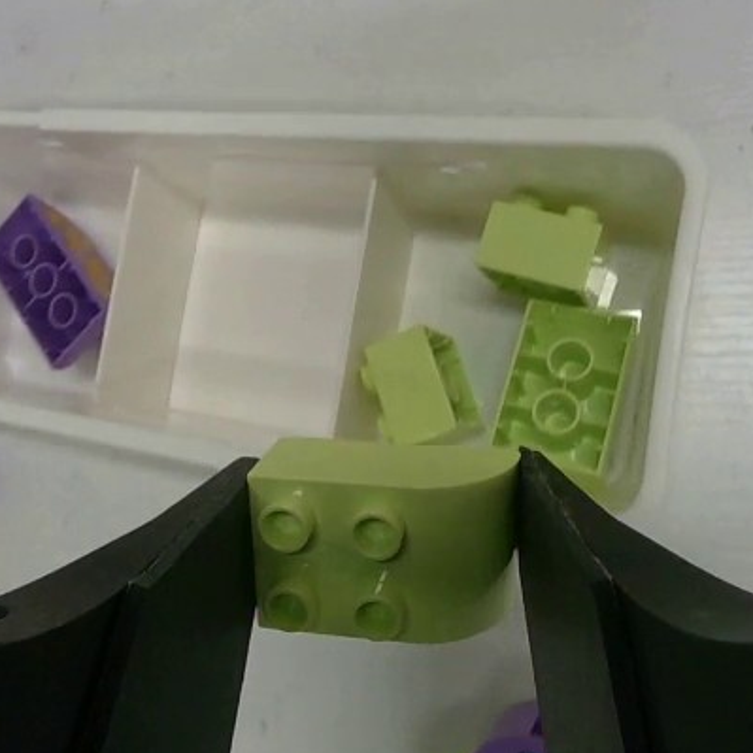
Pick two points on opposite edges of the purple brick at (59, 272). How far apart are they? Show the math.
Physical size ≈ 3.7 cm
Opposite edges: (14, 302), (96, 250)
Size in pixels = sqrt((96 - 14)^2 + (302 - 250)^2) = 97 px
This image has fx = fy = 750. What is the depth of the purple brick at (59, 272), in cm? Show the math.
Distance from the camera = focal length * physical size / size in pixels = 750 * 3.7 / 97 = 28.6 cm
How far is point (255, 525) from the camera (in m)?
0.128
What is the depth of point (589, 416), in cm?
19.8
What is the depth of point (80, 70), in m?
0.313
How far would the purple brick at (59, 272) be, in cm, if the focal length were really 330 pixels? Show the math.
Distance from the camera = focal length * physical size / size in pixels = 330 * 3.7 / 97 = 12.6 cm
